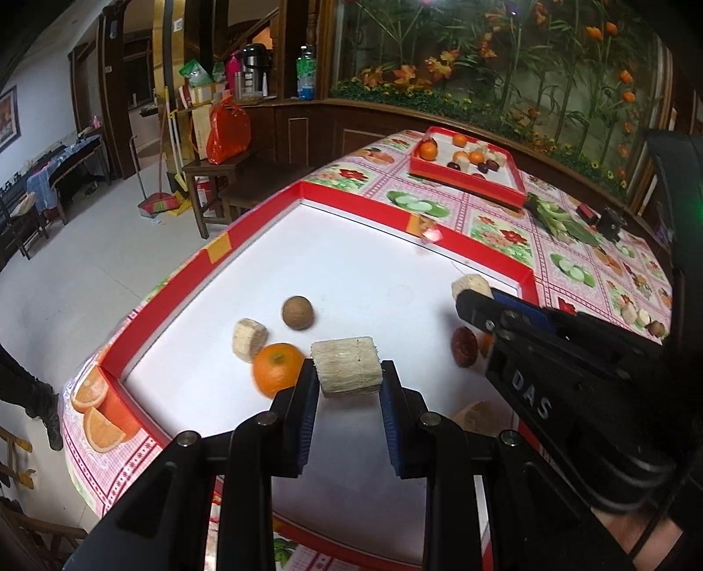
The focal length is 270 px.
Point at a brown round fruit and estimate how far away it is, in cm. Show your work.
Pixel: (296, 312)
Edge pixels: (297, 296), (297, 330)
Apparent size = 330 − 296 = 34 px
Real size ≈ 2.2 cm
Depth = focal length × real size ÷ apparent size = 270 × 2.2 ÷ 34 = 17.5 cm
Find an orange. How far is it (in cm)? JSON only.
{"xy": [277, 365], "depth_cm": 13.1}
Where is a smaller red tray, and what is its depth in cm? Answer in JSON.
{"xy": [513, 195], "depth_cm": 34.3}
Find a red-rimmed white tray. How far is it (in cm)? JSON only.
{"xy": [342, 251], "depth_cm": 24.1}
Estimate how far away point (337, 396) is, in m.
0.111
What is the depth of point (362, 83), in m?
1.046
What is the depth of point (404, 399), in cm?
9.1
